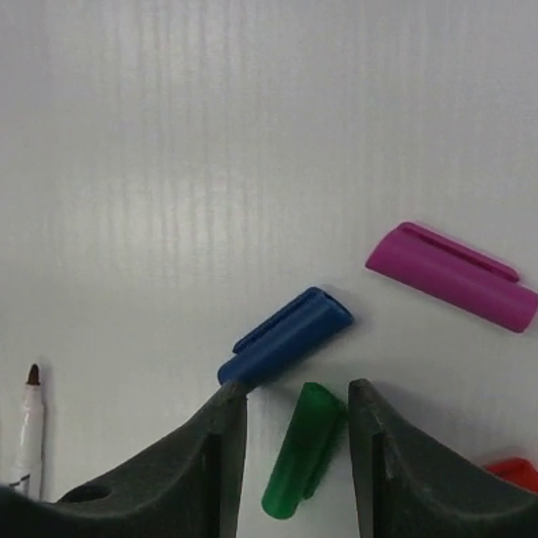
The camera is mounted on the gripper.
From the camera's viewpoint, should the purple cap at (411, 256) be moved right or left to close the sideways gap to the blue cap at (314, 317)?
left
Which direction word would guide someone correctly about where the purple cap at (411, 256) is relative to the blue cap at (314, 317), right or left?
right
